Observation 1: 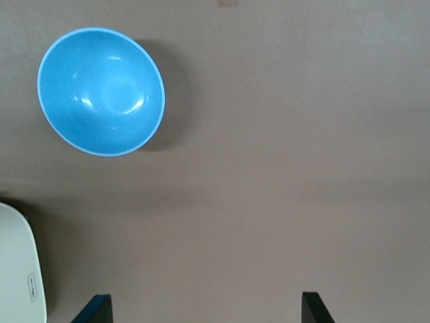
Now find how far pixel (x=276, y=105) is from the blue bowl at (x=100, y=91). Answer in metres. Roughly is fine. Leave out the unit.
0.22
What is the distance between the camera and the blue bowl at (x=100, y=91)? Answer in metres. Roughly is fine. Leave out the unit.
0.40
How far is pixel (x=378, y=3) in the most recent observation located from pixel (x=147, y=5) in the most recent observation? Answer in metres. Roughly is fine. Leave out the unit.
0.27
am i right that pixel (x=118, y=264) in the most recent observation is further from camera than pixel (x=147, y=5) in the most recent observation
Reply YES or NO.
YES.
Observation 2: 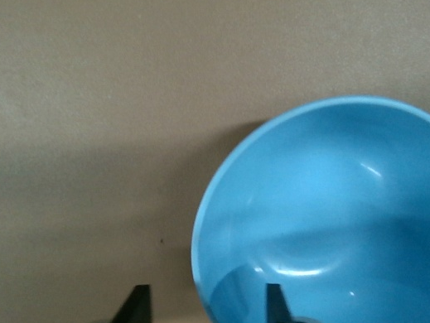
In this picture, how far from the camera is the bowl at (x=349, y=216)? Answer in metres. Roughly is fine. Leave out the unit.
0.18
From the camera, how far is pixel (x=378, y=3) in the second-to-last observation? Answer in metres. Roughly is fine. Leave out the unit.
0.38
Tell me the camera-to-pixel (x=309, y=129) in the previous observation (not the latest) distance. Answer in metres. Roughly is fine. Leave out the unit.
0.42
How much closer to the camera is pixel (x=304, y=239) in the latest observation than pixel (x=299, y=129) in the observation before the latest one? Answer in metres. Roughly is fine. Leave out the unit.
0.24
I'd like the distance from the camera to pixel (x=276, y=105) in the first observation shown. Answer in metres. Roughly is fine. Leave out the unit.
0.41
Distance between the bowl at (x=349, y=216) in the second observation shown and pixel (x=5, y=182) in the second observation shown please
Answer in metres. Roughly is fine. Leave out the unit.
0.20
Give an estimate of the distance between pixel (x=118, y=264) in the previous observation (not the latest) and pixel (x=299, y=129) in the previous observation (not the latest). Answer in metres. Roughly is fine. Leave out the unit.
0.32
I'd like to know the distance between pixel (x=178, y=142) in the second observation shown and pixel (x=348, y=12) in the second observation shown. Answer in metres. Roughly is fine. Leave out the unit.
0.12
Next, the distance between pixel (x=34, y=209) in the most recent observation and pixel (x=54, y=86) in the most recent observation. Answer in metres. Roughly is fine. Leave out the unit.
0.07
